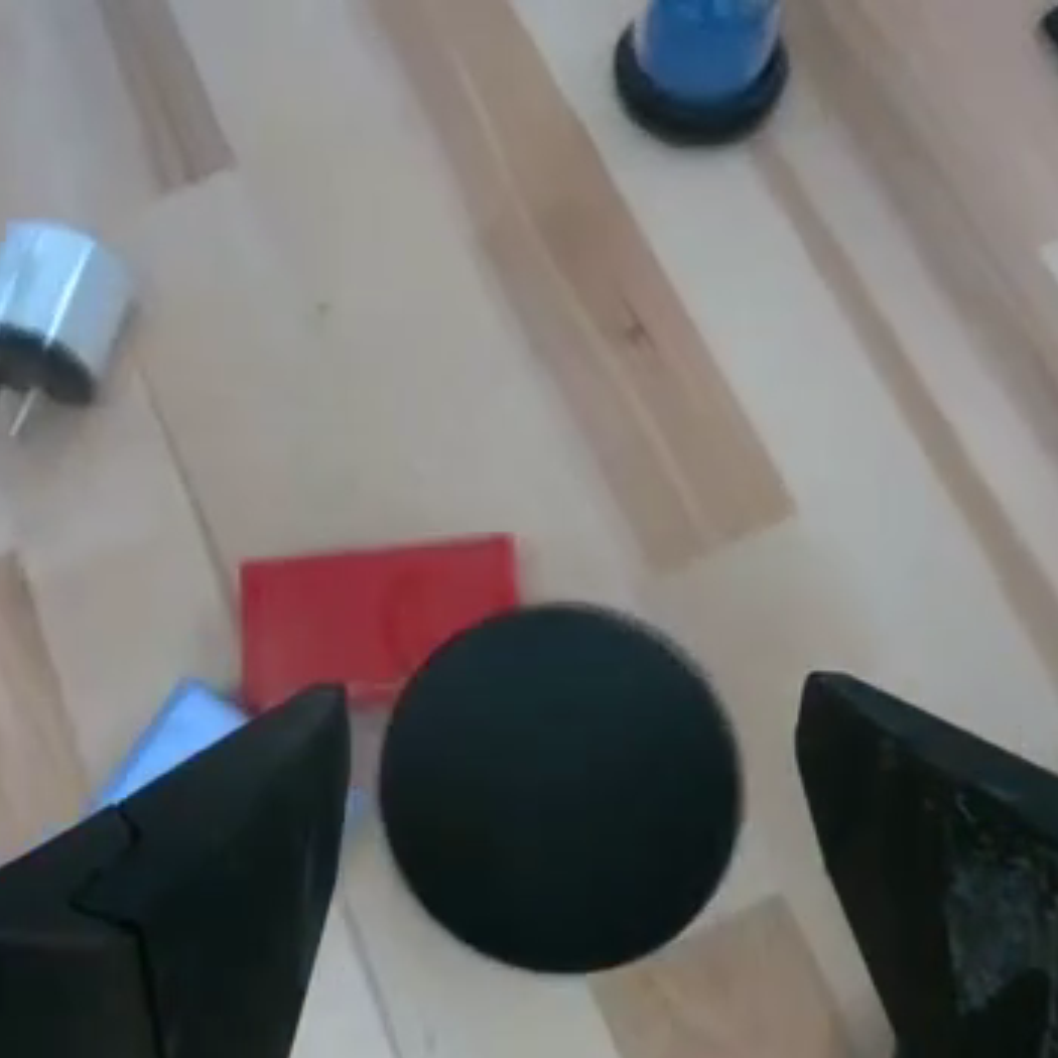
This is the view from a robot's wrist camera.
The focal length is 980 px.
**Question:** which is deeper the red block located at x=379, y=618 or the sand timer located at x=560, y=790
**Answer:** The red block.

**Question:** I'm about to grab the sand timer located at x=560, y=790. How wide is it in cm?
**Answer:** ~4.5 cm.

**Question:** How distant is the red block located at x=379, y=618 from the sand timer located at x=560, y=790 in cm?
**Answer:** ~9.9 cm.

